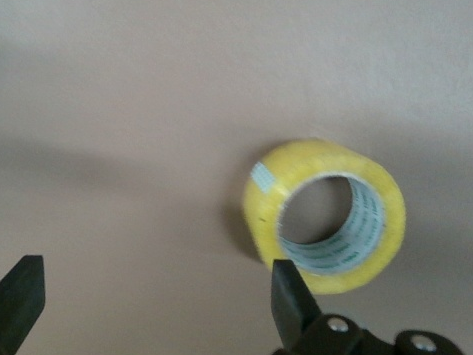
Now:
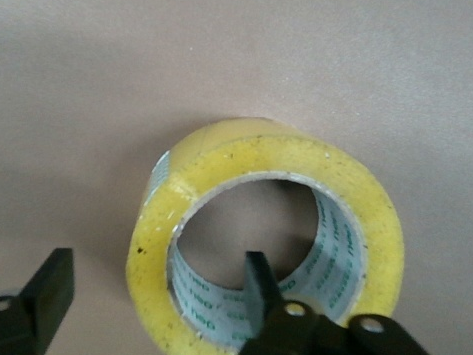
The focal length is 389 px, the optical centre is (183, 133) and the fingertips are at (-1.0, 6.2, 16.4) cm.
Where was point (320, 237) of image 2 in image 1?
[355, 206]
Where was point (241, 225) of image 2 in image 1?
[309, 203]
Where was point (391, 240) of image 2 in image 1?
[398, 204]
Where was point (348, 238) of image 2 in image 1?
[373, 205]
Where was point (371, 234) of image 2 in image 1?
[386, 202]
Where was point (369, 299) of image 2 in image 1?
[387, 238]
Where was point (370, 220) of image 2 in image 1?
[385, 194]
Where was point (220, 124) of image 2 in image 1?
[293, 144]
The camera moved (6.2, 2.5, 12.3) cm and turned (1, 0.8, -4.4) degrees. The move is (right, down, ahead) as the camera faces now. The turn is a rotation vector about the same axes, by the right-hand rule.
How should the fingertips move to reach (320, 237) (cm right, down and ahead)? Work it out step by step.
In image 1: (355, 206)
Lens distortion: small
With the camera's turn undone = (355, 206) rotated by (-1, -0.8, 4.4) degrees = (343, 225)
Parallax in x = 343 - 320 = 23 px
Pixels from centre = 343 - 183 = 160 px
Depth = (focal length · move right - pixels from centre · move ahead) / parallax = (389 · 6.2 - 160 · 12.3) / 23 = (2411.8 - 1968) / 23 = 443.8 / 23 = 19.3 cm
Right of the camera = (x - centre x) · depth / focal length = (320 - 183) · 19.3 / 389 = 6.8 cm
Down from the camera = (y - centre y) · depth / focal length = (237 - 133) · 19.3 / 389 = 5.2 cm
Offset = (right, down, depth) - fingertips = (6.8, 5.2, 19.3) - (-1.0, 6.2, 16.4) = (7.8, -1.0, 2.9) cm
Is that point where the fingertips would close? no
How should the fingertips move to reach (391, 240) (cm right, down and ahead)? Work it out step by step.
In image 1: (398, 204)
Lens distortion: small, but there's too little parallax to triangulate reliably
Depth ≈ 14.7 cm
Right of the camera ≈ 8.0 cm
Down from the camera ≈ 4.1 cm
Offset = (right, down, depth) - fingertips = (8.0, 4.1, 14.7) - (-1.0, 6.2, 16.4) = (9.0, -2.1, -1.7) cm
Is that point where the fingertips would close? no
